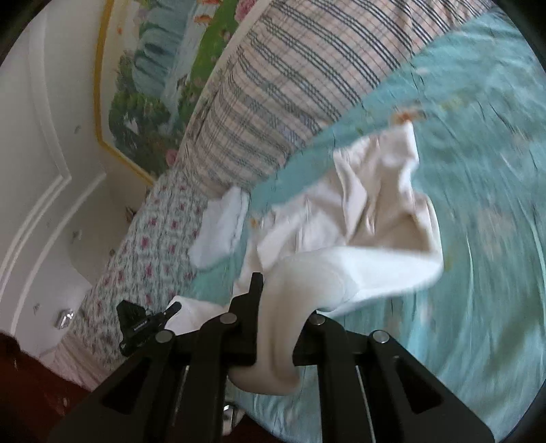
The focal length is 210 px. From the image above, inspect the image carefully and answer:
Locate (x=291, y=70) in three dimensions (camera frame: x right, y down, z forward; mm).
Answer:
(58, -428, 468)

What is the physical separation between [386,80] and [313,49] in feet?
0.687

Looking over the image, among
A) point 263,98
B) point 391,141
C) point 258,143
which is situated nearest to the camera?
point 391,141

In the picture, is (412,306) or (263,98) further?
(263,98)

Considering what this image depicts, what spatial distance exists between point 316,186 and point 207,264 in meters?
0.599

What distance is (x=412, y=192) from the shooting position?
21.1 cm

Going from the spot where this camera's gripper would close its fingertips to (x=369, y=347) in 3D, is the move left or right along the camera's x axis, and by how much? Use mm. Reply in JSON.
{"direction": "right", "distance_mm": 37}

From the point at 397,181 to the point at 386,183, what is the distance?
0.095 ft

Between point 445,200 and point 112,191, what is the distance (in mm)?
3122

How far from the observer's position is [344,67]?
16.26 inches

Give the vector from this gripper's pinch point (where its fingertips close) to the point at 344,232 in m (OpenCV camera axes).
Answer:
(0.116, -0.023, 0.187)

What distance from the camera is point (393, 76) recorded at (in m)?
0.355

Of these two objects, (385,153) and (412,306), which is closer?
(412,306)

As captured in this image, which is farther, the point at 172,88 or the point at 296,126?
the point at 172,88

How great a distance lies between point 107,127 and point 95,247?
1.726 meters

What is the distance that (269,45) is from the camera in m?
0.456

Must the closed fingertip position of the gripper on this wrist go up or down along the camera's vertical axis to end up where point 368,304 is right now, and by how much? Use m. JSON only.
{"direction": "down", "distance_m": 0.055}

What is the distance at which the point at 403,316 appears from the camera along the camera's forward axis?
158 mm

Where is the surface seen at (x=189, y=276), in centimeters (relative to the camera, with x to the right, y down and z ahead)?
(-36.5, 23.8, 88.1)

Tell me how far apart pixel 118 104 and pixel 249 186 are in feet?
4.021

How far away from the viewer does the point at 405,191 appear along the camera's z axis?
21.9cm

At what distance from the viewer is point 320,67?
437 mm

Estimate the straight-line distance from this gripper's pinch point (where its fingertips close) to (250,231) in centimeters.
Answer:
61.7

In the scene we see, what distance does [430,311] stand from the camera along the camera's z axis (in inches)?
5.41

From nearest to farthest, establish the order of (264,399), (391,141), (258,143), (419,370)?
(419,370) → (264,399) → (391,141) → (258,143)

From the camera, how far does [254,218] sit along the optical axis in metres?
0.765

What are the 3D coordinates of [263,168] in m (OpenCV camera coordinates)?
(-0.027, -0.216, 0.788)
